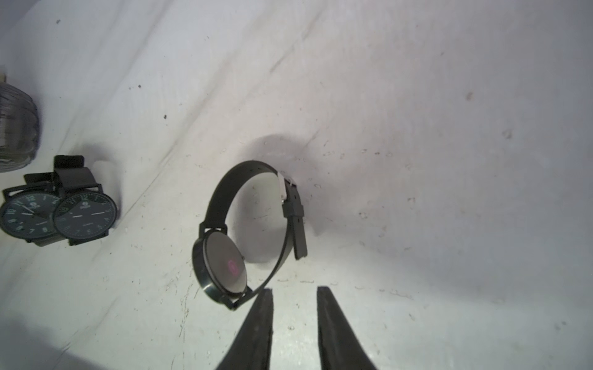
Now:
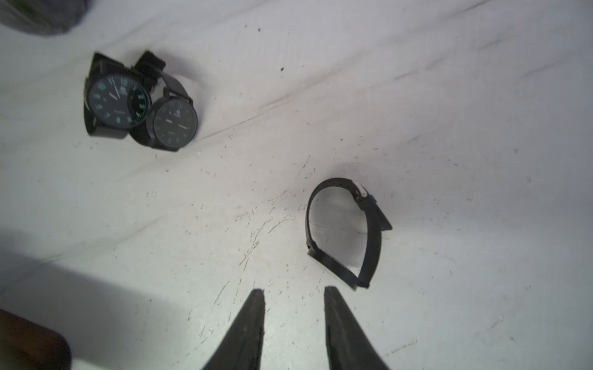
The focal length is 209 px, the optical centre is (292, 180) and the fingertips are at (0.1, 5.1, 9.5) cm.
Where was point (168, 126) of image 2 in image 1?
[79, 221]
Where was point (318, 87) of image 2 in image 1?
[199, 120]
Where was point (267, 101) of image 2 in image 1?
[162, 156]
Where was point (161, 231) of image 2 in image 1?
[119, 312]
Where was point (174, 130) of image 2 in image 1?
[89, 220]
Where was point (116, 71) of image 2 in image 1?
[18, 194]
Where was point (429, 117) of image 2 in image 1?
[325, 100]
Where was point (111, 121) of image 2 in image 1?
[37, 233]
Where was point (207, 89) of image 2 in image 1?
[118, 164]
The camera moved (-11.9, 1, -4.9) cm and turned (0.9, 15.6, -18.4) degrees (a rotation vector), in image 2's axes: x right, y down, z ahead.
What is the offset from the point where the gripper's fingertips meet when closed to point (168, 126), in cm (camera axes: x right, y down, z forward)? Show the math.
In image 1: (79, 221)
Lens distortion: small
With the camera's turn undone = (79, 221) rotated by (-0.9, -15.6, 18.4) degrees = (-92, 131)
Parallax in x = -92 − 168 = -260 px
Pixels from centre = -92 − 292 = -384 px
Depth = (focal length × move right − pixels from centre × move ahead) / parallax = (209 × (-11.9) − (-384) × (-4.9)) / (-260) = (-2487.1 − 1881.6) / (-260) = -4368.7 / (-260) = 16.8 cm
Right of the camera ≈ -10.0 cm
Down from the camera ≈ -4.1 cm
From the fingertips = (right, down, depth) − fingertips = (-10.0, -4.1, 16.8) − (0.1, 5.1, 9.5) = (-10.1, -9.2, 7.3) cm
Between the fingers? no
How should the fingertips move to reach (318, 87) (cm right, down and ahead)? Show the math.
In image 1: (199, 120)
Lens distortion: small
With the camera's turn undone = (199, 120) rotated by (-0.9, -15.6, 18.4) degrees = (151, 74)
Parallax in x = 151 − 318 = -167 px
Pixels from centre = 151 − 292 = -141 px
Depth = (focal length × move right − pixels from centre × move ahead) / parallax = (209 × (-11.9) − (-141) × (-4.9)) / (-167) = (-2487.1 − 690.9) / (-167) = -3178 / (-167) = 19.0 cm
Right of the camera ≈ 2.4 cm
Down from the camera ≈ -7.9 cm
From the fingertips = (right, down, depth) − fingertips = (2.4, -7.9, 19.0) − (0.1, 5.1, 9.5) = (2.3, -13.0, 9.5) cm
Between the fingers? no
